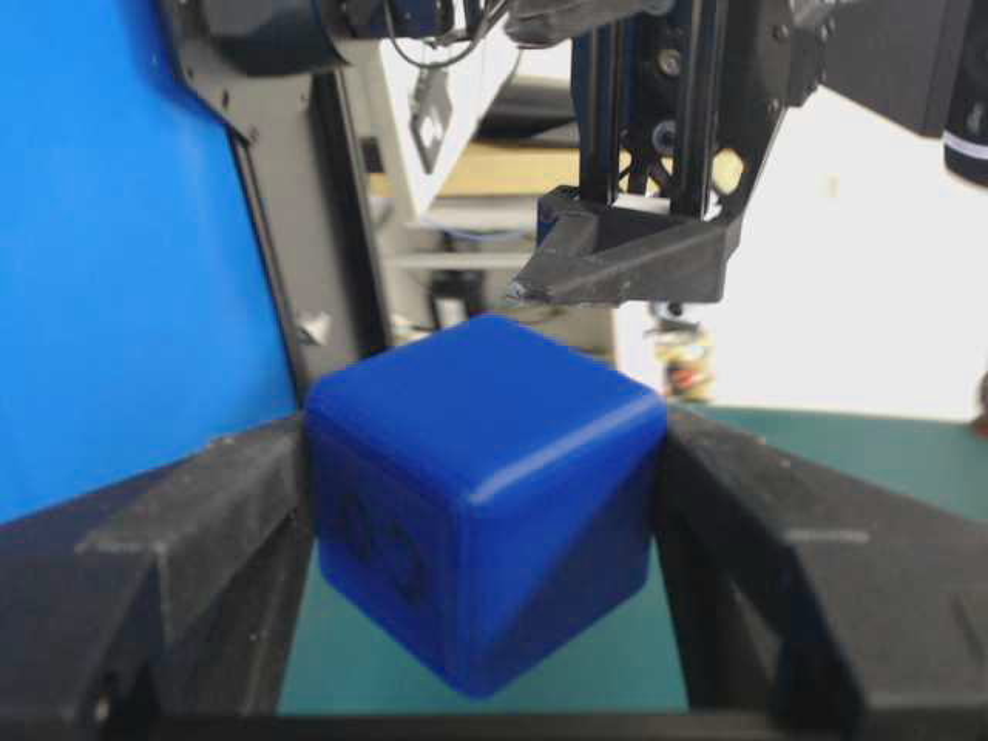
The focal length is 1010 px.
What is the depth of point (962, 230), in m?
2.318
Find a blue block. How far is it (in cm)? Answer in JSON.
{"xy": [485, 456], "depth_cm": 13.1}
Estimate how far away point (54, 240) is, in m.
0.504
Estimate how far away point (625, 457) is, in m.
0.140
